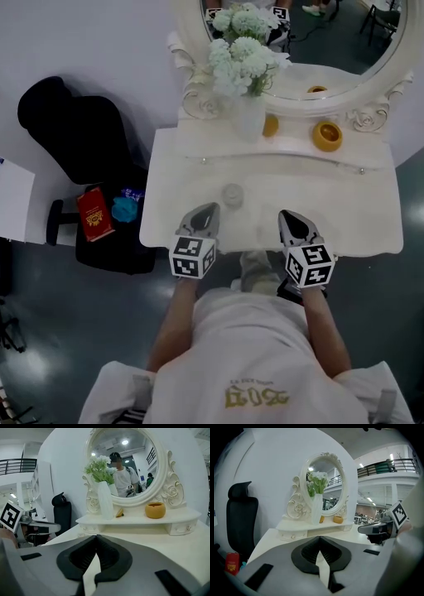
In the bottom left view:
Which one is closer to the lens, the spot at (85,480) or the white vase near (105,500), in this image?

white vase near (105,500)

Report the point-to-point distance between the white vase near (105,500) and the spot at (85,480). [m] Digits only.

0.259

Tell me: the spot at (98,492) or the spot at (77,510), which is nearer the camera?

spot at (98,492)

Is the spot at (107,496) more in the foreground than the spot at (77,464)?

Yep.

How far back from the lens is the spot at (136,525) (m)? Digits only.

0.373

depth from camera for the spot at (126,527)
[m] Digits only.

0.402

